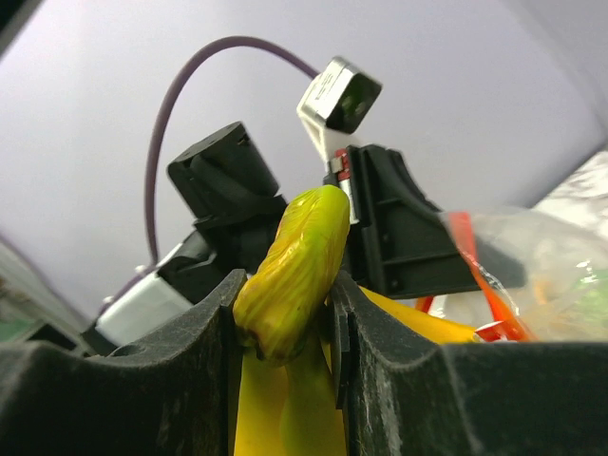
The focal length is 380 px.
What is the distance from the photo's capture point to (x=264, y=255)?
295mm

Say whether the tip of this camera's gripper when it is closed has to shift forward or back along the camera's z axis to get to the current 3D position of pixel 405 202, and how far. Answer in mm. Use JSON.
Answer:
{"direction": "forward", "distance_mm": 85}

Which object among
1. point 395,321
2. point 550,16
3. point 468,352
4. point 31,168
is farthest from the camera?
point 31,168

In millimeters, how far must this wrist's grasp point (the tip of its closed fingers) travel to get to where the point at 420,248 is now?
117

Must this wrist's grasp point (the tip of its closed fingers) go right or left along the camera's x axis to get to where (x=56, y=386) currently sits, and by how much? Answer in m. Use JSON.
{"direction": "left", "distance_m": 0.018}

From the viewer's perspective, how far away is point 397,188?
0.771ft

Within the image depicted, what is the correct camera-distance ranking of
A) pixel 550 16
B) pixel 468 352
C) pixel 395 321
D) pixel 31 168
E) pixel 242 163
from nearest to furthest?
pixel 468 352 < pixel 395 321 < pixel 242 163 < pixel 550 16 < pixel 31 168

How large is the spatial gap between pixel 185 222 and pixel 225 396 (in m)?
0.67

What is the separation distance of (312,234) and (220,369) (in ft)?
0.14

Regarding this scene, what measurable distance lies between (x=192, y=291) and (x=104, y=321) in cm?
18.3

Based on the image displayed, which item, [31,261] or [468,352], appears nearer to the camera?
[468,352]

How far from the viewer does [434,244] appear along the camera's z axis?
231mm

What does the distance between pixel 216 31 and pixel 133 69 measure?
0.16 metres

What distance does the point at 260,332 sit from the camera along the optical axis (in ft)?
0.33

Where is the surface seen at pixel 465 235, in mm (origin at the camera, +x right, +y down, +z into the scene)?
(94, 3, 220)

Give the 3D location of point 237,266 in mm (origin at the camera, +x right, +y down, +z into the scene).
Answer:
(-58, 31, 317)

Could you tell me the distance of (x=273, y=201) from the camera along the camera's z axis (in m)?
0.28

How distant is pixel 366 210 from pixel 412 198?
30 mm

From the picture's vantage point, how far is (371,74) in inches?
27.18

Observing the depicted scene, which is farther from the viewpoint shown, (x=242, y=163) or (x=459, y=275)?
(x=242, y=163)

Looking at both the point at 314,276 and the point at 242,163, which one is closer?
the point at 314,276

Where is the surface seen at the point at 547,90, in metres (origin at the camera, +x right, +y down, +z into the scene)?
(0.458, -0.263, 0.699)

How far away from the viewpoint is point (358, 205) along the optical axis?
0.24m

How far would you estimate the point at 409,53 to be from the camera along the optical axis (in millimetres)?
681

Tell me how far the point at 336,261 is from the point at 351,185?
0.421 ft

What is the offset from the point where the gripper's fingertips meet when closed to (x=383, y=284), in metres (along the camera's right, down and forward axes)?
(0.056, 0.016, 0.087)

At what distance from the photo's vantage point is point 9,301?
60.13 inches
